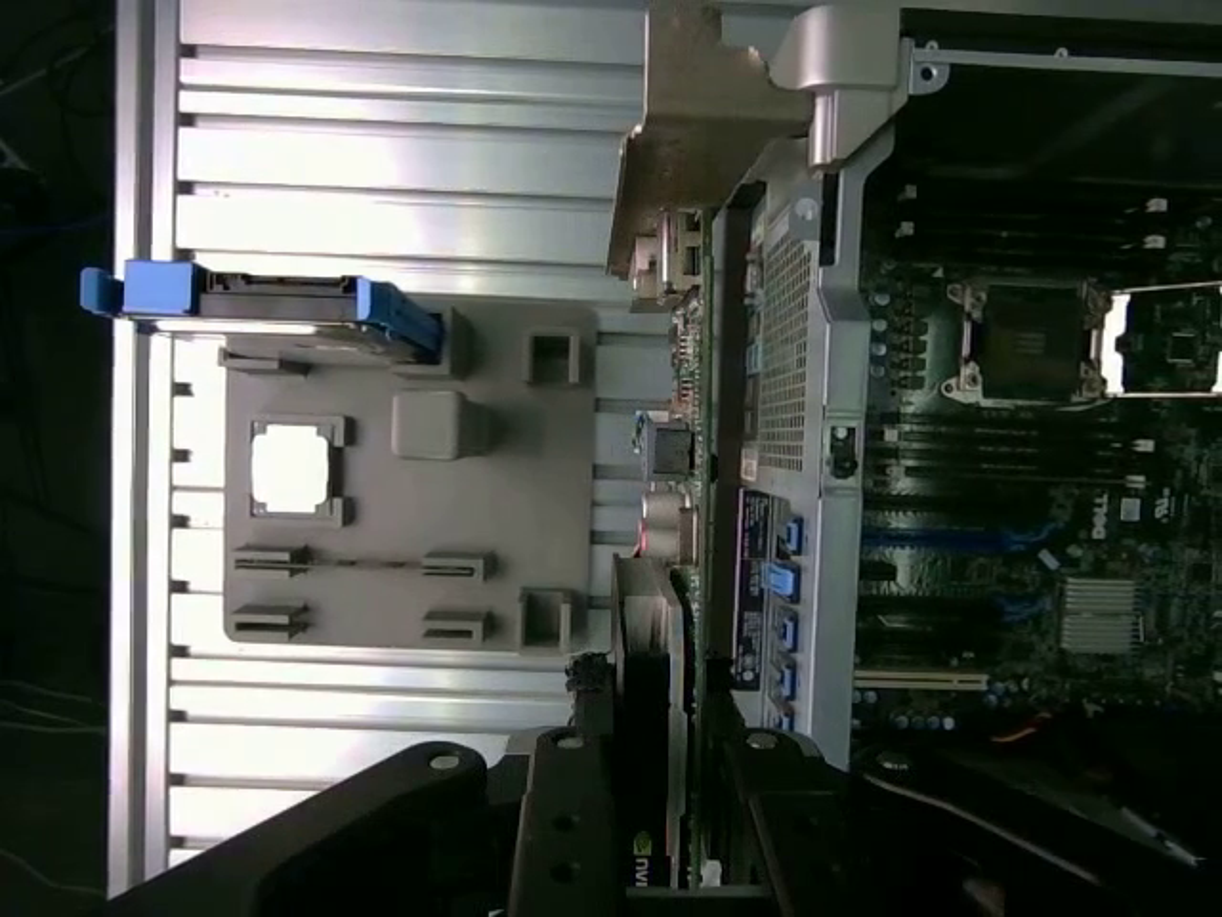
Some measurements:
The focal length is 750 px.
For my lab report, what is the width of the CPU socket at (1033, 333)?
Answer: 8.0 centimetres.
Where along the depth axis is the CPU socket at (1033, 333), counting from the camera?
Answer: 43.2 centimetres.
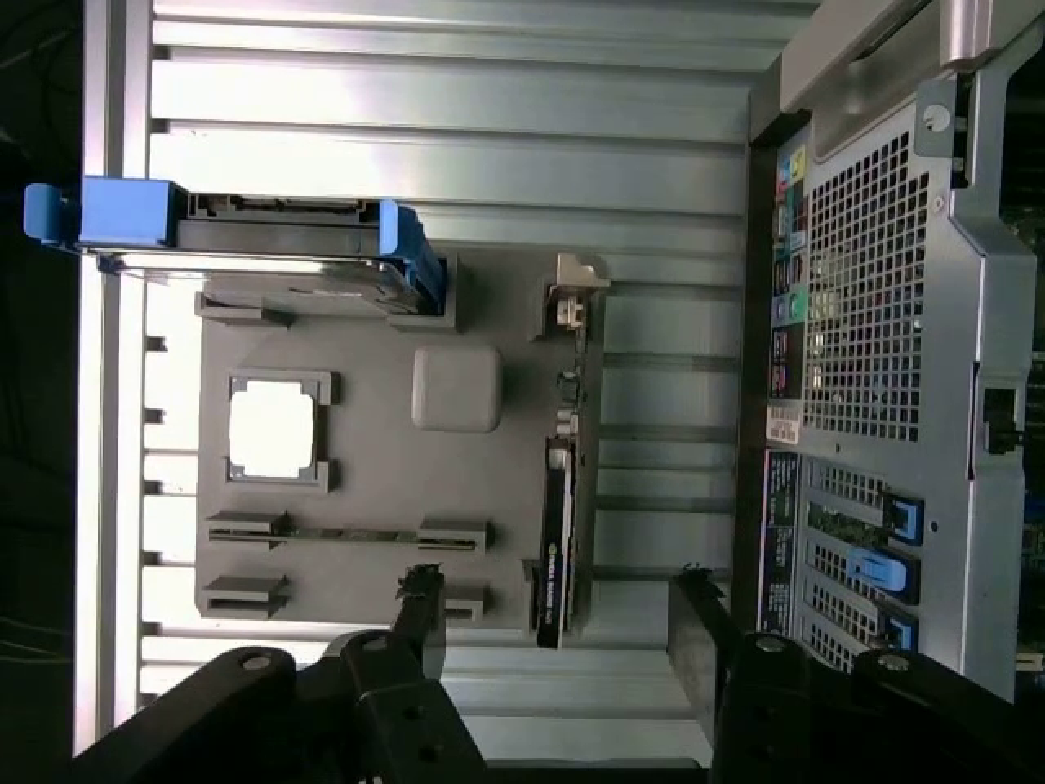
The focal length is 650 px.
For my lab report, what is the width of the plain grey block at (454, 376)?
Answer: 2.8 centimetres.
Where along the depth axis is the plain grey block at (454, 376), counting from the camera?
Answer: 21.0 centimetres.
